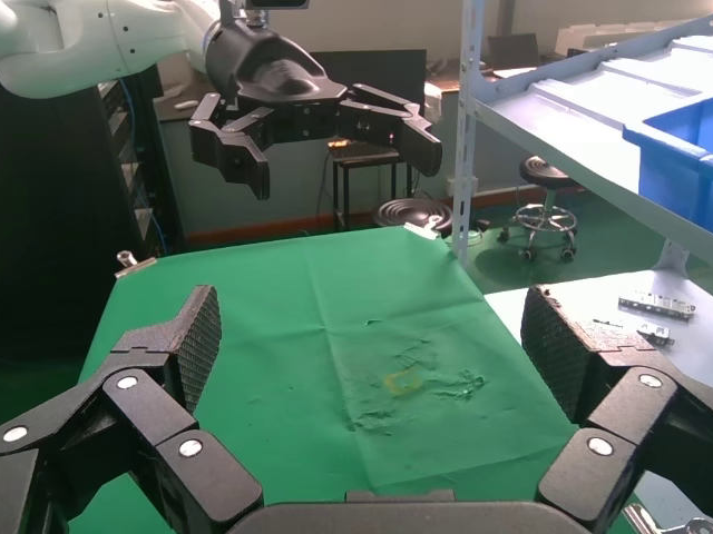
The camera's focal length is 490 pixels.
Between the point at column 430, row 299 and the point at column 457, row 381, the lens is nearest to the point at column 457, row 381.
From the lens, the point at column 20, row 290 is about 169cm away.
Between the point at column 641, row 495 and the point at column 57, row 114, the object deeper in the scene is the point at column 57, row 114.
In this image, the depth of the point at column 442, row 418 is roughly 56cm.
